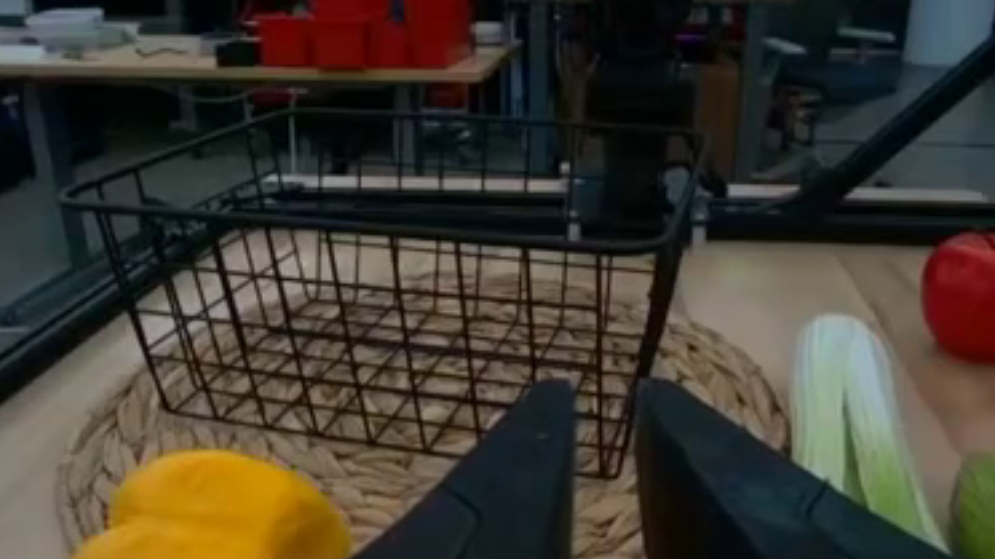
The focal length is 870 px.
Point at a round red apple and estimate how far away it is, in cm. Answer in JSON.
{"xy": [993, 271], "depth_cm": 51.4}
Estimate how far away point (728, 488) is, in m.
0.08
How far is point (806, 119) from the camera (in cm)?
357.5
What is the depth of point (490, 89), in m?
2.75
